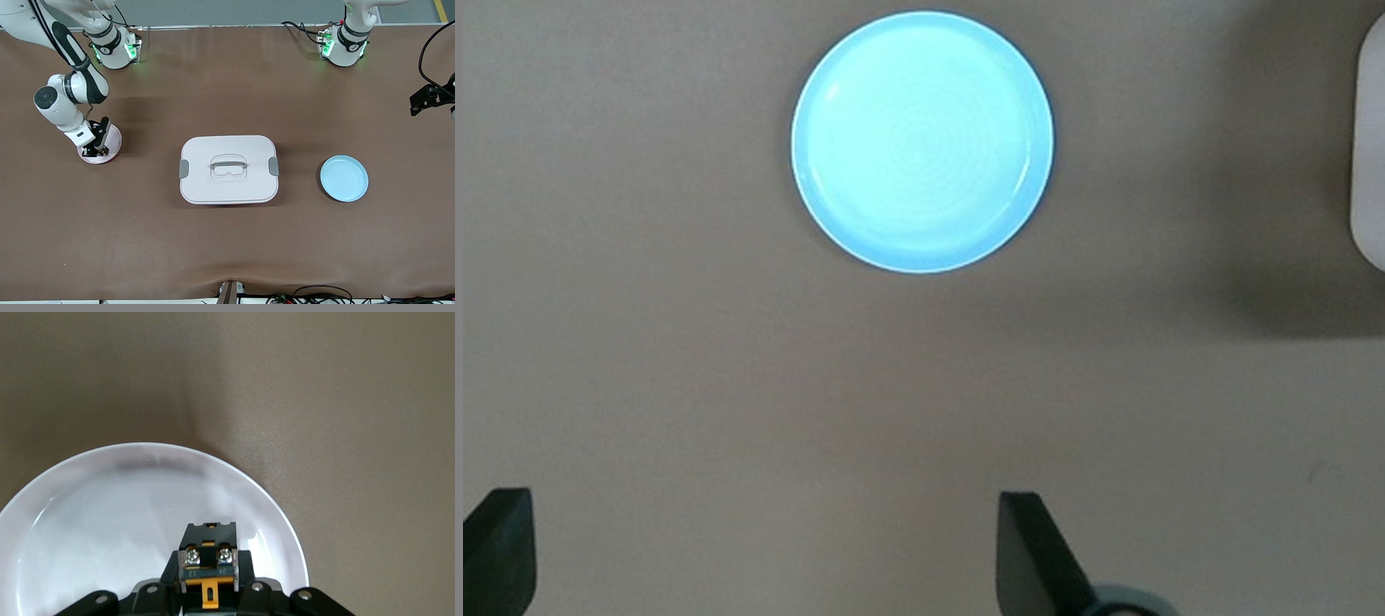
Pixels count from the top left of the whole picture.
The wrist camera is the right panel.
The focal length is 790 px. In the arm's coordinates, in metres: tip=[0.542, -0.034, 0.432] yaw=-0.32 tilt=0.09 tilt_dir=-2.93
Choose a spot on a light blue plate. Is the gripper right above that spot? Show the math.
Light blue plate: at (922, 142)
Going straight down, the gripper lands at: (843, 246)
Gap right in the picture ≈ 0.058 m
Gap up in the picture ≈ 0.075 m
Picture right, in the arm's axes = (cos(yaw), sin(yaw)) = (cos(-0.32), sin(-0.32)) = (0.949, -0.315)
Picture up, in the arm's axes = (-sin(yaw), cos(yaw)) = (0.315, 0.949)
Move = gap right × picture right + gap up × picture up = 0.058 × (0.949, -0.315) + 0.075 × (0.315, 0.949) = (0.079, 0.053) m
Goal = tip + move = (0.542, -0.034) + (0.079, 0.053) = (0.621, 0.019) m
Length of the move = √(0.079² + 0.053²) = 0.095 m
Lined up (within 0.02 m)? 0.095 ≥ 0.02, so no
